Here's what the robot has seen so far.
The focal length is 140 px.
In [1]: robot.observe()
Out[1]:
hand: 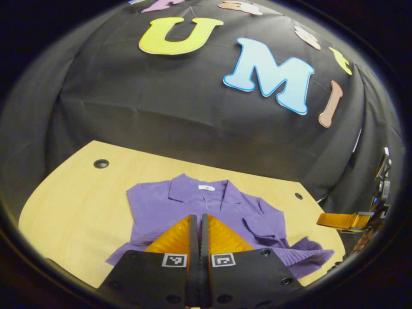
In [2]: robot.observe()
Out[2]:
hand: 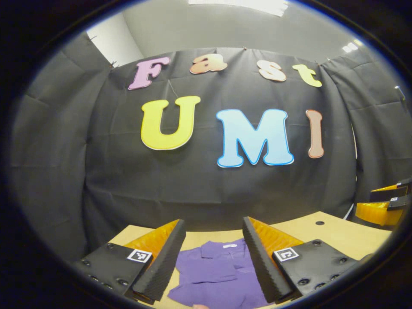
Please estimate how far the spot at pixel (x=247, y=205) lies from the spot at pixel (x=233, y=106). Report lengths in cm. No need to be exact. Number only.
59
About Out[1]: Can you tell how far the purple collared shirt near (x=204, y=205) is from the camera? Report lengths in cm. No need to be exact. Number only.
36
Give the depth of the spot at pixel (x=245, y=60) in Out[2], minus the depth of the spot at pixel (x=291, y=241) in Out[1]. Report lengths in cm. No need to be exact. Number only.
49
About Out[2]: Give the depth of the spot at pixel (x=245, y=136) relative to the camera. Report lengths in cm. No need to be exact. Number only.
65
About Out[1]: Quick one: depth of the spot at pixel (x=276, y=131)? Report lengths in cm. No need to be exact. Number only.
54
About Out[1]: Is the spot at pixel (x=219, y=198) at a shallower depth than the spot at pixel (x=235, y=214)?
nope
